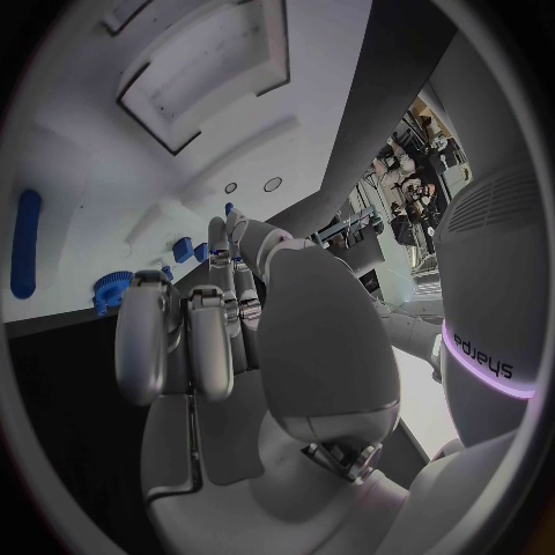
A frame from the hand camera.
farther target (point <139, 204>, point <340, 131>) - point <340, 131>
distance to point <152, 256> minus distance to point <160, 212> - 43mm
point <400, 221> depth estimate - 2186mm
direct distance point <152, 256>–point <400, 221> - 3266mm
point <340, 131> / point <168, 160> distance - 174mm
